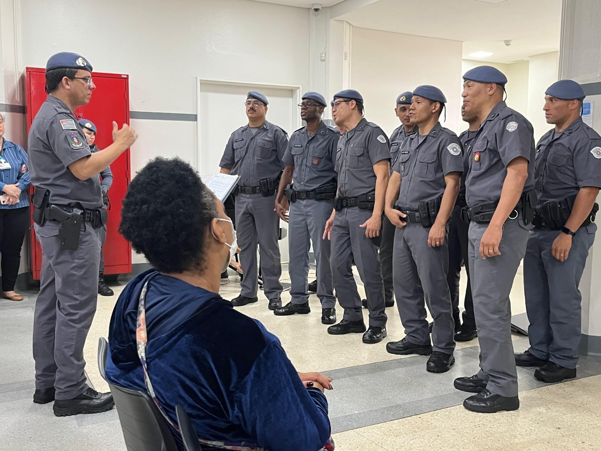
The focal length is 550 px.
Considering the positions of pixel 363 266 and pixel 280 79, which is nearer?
pixel 363 266

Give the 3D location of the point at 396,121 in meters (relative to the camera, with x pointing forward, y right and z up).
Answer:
(7.05, 1.24, 1.34)

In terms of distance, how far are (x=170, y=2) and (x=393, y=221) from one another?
3822mm

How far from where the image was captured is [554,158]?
305cm

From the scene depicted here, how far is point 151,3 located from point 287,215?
261 centimetres

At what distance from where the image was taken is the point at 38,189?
2508 mm

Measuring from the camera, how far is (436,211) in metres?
3.17

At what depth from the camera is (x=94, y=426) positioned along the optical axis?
2479 mm

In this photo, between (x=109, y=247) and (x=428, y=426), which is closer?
(x=428, y=426)

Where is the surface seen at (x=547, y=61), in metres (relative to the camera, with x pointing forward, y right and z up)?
(8.50, 3.84, 2.55)

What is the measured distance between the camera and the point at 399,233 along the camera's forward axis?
3381mm

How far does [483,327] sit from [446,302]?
0.55 m

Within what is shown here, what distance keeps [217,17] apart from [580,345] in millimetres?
4742

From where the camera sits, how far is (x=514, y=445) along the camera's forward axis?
2.31 meters

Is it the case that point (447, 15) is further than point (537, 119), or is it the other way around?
point (537, 119)

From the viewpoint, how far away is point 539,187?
313 cm

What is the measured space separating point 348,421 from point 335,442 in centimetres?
24

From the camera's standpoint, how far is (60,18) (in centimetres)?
522

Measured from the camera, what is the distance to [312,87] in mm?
6492

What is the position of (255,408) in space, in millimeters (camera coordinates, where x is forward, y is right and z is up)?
(1033, -84, -346)

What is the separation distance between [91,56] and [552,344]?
15.7 ft

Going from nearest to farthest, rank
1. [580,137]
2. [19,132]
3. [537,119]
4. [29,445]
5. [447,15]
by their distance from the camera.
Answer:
1. [29,445]
2. [580,137]
3. [19,132]
4. [447,15]
5. [537,119]

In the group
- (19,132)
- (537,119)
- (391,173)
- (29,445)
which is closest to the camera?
(29,445)
